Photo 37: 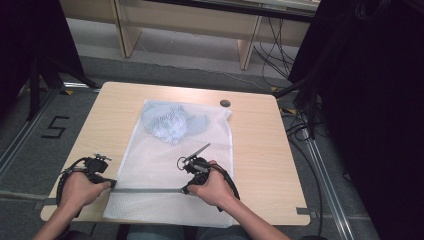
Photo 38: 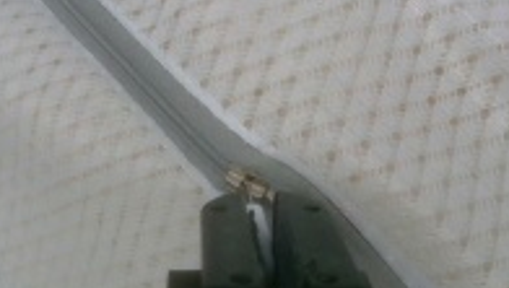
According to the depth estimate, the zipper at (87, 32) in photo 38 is 17cm from the camera.
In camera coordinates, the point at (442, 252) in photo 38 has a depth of 13cm.
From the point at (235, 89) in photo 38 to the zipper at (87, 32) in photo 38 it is 5cm.
